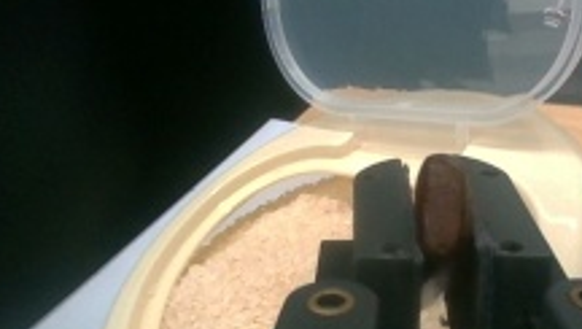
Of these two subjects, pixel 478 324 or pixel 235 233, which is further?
pixel 235 233

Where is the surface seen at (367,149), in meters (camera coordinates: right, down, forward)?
(0.035, -0.007, 0.259)

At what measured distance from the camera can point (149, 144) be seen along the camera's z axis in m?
1.28

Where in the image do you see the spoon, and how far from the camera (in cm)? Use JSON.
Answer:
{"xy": [440, 208], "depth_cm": 9.5}

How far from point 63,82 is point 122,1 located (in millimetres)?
197

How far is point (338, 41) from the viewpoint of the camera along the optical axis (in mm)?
267

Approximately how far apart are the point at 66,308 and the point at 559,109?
1.579ft

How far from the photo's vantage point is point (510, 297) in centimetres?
7.6

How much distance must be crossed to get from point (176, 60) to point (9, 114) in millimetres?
337

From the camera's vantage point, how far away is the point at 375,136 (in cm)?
25.6

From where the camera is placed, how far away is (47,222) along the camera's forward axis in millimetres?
1184

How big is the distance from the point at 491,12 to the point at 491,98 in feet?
0.10

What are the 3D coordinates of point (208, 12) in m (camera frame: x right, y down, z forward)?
(-0.174, -0.333, 1.322)

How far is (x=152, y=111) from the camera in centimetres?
127.6

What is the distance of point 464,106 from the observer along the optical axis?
221mm

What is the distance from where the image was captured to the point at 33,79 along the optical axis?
1.14 metres

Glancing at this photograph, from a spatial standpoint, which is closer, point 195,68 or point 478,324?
point 478,324

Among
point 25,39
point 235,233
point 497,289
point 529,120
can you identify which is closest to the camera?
point 497,289
